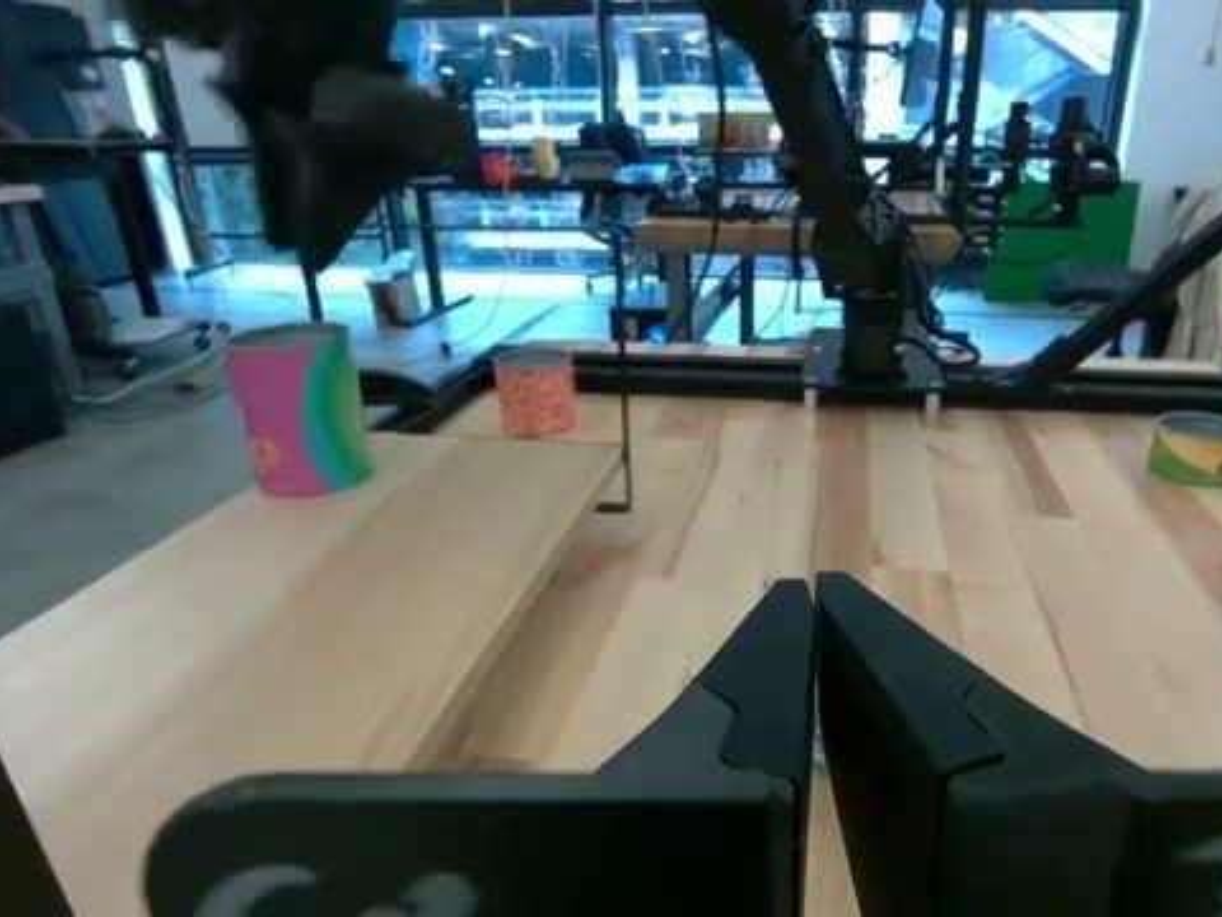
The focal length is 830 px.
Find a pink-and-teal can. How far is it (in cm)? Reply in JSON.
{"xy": [291, 368], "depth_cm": 42.5}
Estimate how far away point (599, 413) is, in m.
0.714
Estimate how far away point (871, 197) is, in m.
0.662
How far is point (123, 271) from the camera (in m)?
3.559
